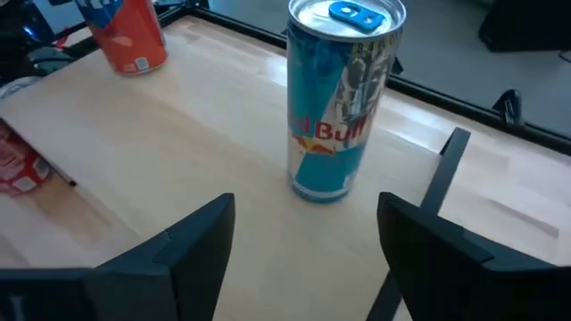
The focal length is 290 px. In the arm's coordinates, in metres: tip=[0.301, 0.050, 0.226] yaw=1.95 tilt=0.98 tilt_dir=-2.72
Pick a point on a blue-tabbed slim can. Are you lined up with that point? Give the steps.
Blue-tabbed slim can: at (343, 32)
Spot straight below the gripper: (308, 279)
Error right in the image ≈ 0.016 m
Error up in the image ≈ 0.064 m
Image right, in the arm's axes = (cos(yaw), sin(yaw)) = (cos(1.95), sin(1.95)) = (-0.370, 0.929)
Image up, in the arm's axes = (-sin(yaw), cos(yaw)) = (-0.929, -0.370)
Move = error right × image right + error up × image up = 0.016 × (-0.370, 0.929) + 0.064 × (-0.929, -0.370) = (-0.065, -0.009) m
Goal = tip + move = (0.301, 0.050) + (-0.065, -0.009) = (0.236, 0.041) m
Length of the move = √((-0.065)² + (-0.009)²) = 0.066 m
Lined up (within 0.02 m)? 0.066 ≥ 0.02, so no
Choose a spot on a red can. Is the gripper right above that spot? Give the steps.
Red can: at (121, 20)
Spot straight below the gripper: (308, 279)
Error right in the image ≈ -0.166 m
Error up in the image ≈ 0.216 m
Image right, in the arm's axes = (cos(yaw), sin(yaw)) = (cos(1.95), sin(1.95)) = (-0.370, 0.929)
Image up, in the arm's axes = (-sin(yaw), cos(yaw)) = (-0.929, -0.370)
Move = error right × image right + error up × image up = -0.166 × (-0.370, 0.929) + 0.216 × (-0.929, -0.370) = (-0.139, -0.234) m
Goal = tip + move = (0.301, 0.050) + (-0.139, -0.234) = (0.162, -0.184) m
Length of the move = √((-0.139)² + (-0.234)²) = 0.272 m
Lined up (within 0.02 m)? 0.272 ≥ 0.02, so no
